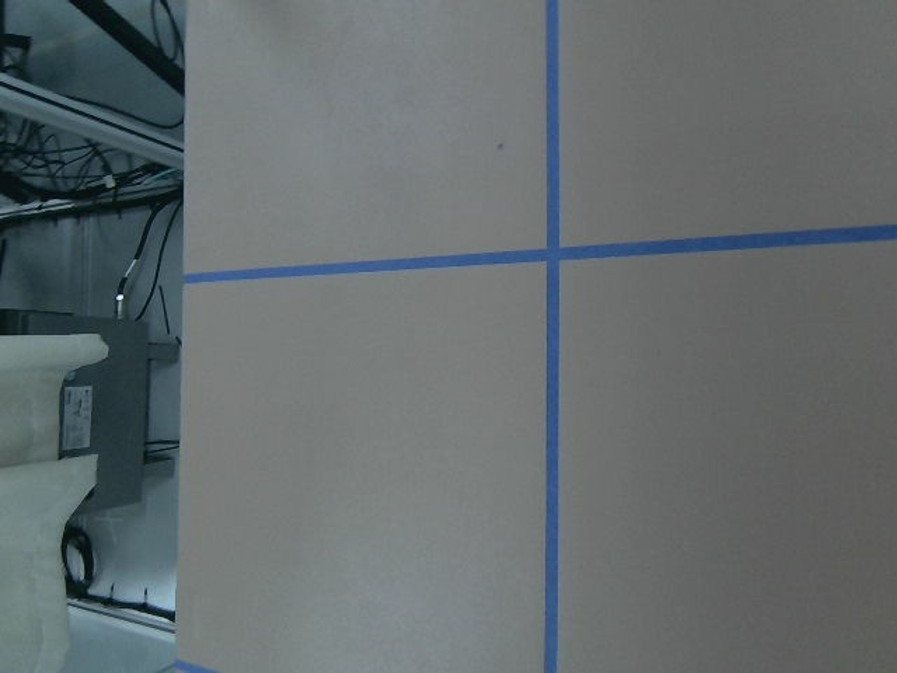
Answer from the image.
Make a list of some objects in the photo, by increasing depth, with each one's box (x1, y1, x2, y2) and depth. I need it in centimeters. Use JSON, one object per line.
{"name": "aluminum profile bar", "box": [0, 73, 184, 170], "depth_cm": 110.3}
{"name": "gray metal box", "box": [0, 310, 149, 512], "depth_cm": 149.7}
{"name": "black cable", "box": [0, 188, 181, 231], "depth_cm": 175.6}

